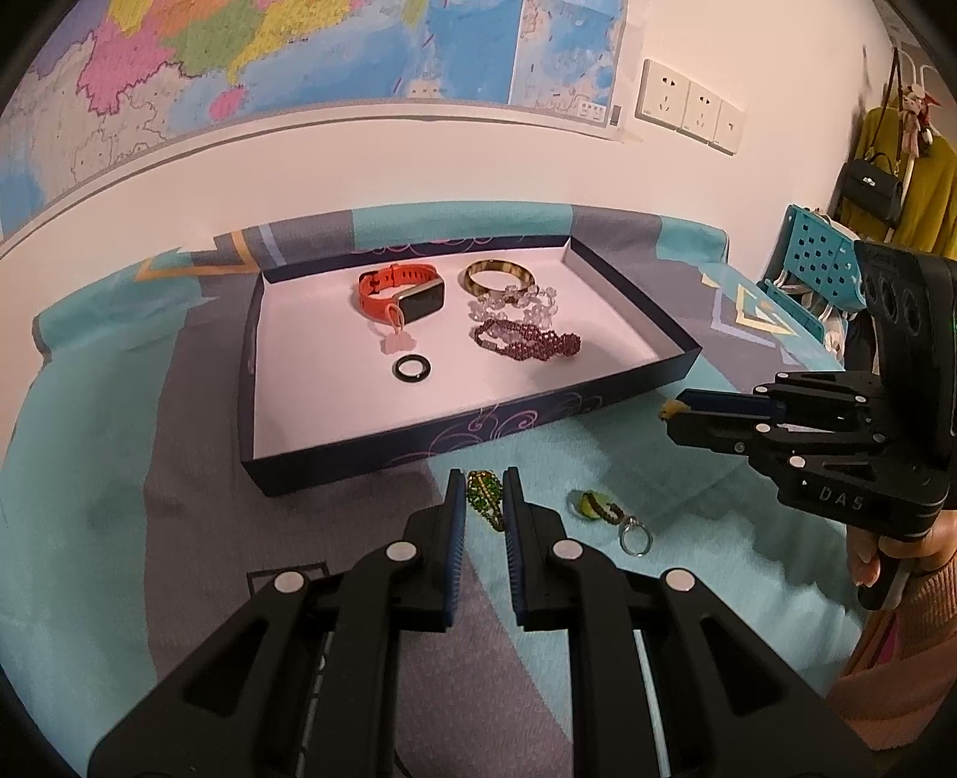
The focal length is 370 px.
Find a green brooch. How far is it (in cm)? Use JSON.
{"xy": [486, 492], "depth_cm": 12.3}
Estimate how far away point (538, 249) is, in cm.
34.2
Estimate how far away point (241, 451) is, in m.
0.136
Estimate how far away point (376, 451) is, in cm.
16.2
